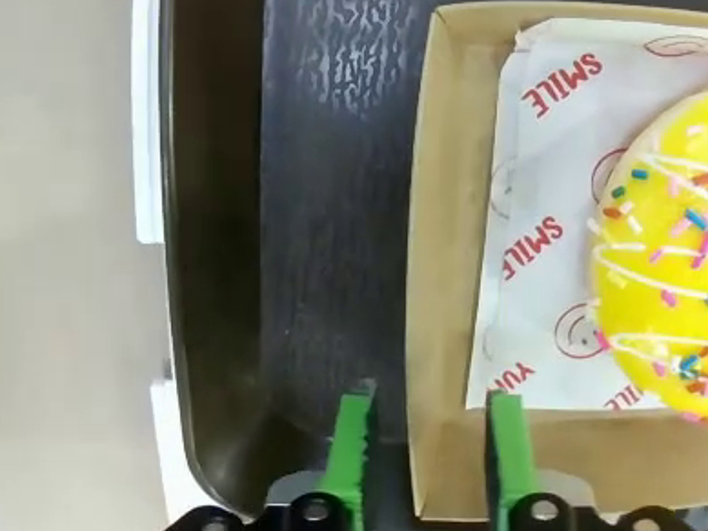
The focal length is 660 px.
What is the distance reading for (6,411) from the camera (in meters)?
0.467

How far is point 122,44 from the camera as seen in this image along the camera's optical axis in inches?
13.97

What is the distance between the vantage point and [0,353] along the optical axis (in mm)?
445

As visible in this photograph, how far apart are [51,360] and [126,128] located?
186mm

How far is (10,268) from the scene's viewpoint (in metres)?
0.416

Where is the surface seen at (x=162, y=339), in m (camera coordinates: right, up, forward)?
(-0.130, -0.050, 0.431)

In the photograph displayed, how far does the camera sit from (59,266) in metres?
0.413

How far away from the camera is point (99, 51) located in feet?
1.170

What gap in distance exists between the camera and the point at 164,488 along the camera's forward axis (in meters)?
0.484

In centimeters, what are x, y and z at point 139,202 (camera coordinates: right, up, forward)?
(-12.3, 3.5, 36.2)

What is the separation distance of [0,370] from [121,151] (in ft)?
0.686

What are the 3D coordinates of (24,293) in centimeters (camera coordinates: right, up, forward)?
(-23.2, -2.0, 42.3)

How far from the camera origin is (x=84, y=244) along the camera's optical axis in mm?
406

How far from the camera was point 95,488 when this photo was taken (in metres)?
0.491
